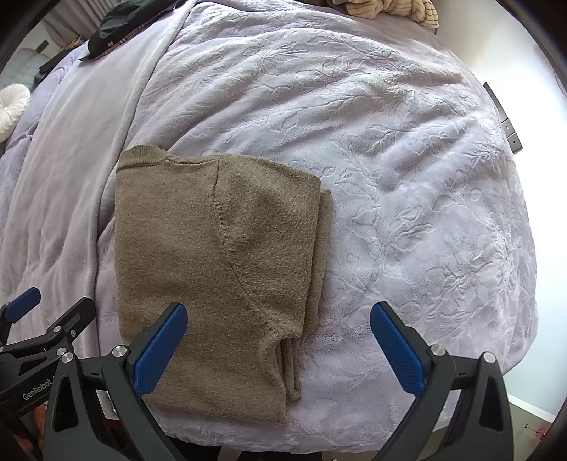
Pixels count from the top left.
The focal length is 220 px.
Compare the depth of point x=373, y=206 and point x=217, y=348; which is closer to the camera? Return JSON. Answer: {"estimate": "point x=217, y=348"}
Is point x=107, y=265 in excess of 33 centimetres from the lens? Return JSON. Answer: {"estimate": false}
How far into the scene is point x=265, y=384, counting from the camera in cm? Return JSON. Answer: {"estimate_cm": 17.8}
